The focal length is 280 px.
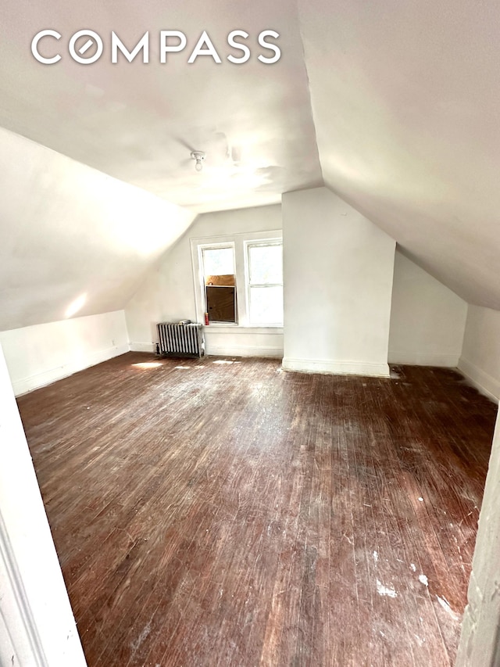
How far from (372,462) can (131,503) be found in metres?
1.70

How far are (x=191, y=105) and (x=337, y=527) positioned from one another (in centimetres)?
260

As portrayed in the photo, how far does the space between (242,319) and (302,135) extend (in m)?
2.98

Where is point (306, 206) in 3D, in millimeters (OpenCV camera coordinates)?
(736, -1654, 3596)

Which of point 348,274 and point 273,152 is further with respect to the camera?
point 348,274

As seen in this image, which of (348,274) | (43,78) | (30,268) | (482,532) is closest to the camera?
(482,532)

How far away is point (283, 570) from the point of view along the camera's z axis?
1.33m

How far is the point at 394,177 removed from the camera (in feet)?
5.71

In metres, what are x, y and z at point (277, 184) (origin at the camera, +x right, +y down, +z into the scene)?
(0.32, -1.75, 3.24)

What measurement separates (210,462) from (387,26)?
7.91 feet

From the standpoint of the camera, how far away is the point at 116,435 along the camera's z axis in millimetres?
2553

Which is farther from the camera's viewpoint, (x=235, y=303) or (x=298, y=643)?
(x=235, y=303)

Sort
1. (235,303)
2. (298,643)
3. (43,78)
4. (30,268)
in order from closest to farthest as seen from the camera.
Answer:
(298,643), (43,78), (30,268), (235,303)

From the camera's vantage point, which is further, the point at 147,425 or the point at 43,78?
the point at 147,425

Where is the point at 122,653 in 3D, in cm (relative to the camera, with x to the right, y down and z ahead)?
(-49, 122, 106)

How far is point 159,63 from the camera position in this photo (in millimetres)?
1329

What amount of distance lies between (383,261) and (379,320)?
736mm

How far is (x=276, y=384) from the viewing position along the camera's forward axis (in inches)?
141

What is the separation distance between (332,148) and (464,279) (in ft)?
6.15

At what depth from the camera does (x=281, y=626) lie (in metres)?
1.12

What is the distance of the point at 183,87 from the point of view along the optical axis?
1501mm

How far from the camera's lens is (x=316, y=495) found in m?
1.78

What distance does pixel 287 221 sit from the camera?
3.71m
